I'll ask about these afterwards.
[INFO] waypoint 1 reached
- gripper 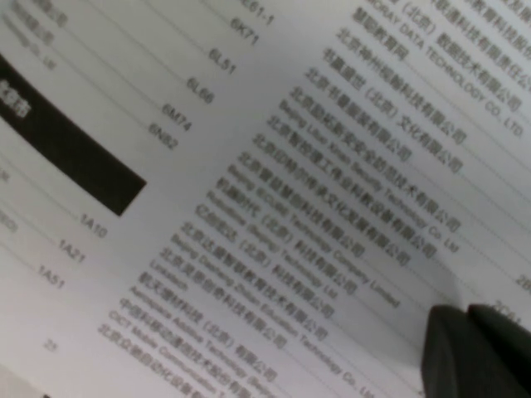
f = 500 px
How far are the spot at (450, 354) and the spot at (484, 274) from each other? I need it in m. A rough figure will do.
0.04 metres
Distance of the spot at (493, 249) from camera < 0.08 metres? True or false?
False
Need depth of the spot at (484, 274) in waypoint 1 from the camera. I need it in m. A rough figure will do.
0.13 metres
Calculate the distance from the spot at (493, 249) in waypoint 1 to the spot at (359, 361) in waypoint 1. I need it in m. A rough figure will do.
0.05 metres
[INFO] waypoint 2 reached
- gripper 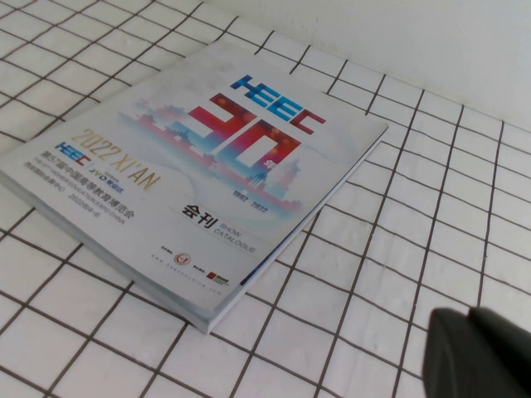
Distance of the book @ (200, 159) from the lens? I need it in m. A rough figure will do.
0.43 metres
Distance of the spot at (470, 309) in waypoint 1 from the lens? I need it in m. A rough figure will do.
0.12 metres
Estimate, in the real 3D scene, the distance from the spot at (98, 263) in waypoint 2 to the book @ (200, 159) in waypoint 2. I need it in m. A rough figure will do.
0.13 metres
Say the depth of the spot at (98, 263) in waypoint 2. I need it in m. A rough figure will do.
0.35 metres
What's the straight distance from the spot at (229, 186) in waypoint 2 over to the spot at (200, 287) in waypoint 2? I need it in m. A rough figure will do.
0.10 metres
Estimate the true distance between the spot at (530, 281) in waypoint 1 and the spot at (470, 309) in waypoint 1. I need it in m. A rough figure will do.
0.03 metres
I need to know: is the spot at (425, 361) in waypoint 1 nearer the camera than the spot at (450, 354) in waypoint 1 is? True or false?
False
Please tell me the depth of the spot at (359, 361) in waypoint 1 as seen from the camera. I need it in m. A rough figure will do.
0.14 metres
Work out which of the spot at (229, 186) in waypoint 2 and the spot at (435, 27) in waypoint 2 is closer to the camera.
The spot at (229, 186) in waypoint 2
